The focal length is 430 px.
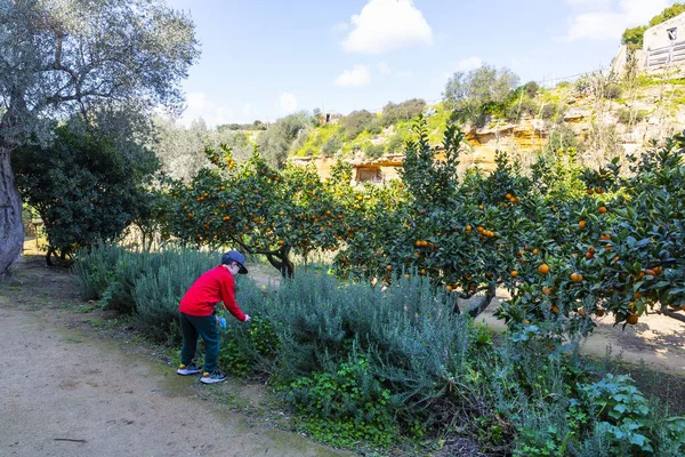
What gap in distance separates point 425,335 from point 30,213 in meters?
16.5

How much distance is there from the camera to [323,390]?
11.5 ft

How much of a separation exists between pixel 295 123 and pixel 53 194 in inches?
1265

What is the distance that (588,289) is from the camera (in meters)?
3.01

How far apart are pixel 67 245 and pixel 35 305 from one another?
2959mm

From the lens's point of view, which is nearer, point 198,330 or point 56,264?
point 198,330

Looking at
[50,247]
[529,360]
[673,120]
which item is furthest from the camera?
[673,120]

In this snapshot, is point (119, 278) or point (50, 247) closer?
point (119, 278)

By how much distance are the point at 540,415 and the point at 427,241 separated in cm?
215

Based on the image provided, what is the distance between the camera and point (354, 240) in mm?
5953

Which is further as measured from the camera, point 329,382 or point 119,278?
point 119,278

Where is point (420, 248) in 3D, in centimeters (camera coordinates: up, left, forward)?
(-22, -87, 482)

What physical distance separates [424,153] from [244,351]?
3.16m

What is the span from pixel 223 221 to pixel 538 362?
5.10 metres

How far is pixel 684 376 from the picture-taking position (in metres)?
5.06

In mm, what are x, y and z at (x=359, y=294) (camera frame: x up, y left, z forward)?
(-612, -154, 4016)

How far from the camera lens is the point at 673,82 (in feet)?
78.1

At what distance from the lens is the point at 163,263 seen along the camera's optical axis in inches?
257

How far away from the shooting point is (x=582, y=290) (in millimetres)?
3039

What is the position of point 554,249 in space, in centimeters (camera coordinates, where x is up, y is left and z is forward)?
(-19, -193, 392)

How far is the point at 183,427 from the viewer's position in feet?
11.0

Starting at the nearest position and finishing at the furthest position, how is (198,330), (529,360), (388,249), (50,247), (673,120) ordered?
(529,360)
(198,330)
(388,249)
(50,247)
(673,120)

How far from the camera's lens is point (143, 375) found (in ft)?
14.2
